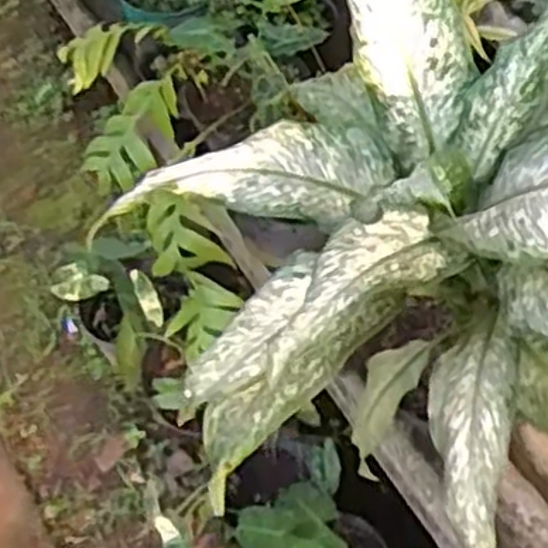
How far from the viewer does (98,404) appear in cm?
171.6

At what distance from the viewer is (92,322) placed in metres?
1.63

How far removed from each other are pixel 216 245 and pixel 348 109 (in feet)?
1.11

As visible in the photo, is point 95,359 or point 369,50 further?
point 95,359

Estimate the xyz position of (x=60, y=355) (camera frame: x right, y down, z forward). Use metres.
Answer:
(-0.385, 0.144, 1.783)

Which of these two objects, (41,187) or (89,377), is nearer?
(89,377)

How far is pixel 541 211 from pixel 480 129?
5.41 inches

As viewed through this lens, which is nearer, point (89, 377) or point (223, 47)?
point (223, 47)

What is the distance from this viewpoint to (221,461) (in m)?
0.73

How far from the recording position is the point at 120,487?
1.63 meters

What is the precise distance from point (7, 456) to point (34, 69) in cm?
98.6

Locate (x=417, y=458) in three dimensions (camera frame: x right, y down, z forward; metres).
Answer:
(0.173, 0.220, 1.125)

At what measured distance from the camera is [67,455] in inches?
66.23

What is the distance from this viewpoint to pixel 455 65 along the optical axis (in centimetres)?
73.9

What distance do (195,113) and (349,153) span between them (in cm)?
63.8

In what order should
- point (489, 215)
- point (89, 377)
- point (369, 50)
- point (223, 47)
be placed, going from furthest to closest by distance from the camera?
point (89, 377) → point (223, 47) → point (369, 50) → point (489, 215)

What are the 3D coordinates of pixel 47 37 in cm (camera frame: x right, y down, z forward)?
(-53.3, -56.3, 225.5)

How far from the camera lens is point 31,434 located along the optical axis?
67.27 inches

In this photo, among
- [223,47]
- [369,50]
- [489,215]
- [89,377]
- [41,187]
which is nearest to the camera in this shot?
[489,215]

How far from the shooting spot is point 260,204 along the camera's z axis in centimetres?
74.5

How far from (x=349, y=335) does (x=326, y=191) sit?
12.5 centimetres

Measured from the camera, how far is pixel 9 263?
190.0 centimetres

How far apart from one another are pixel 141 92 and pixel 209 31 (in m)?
0.21
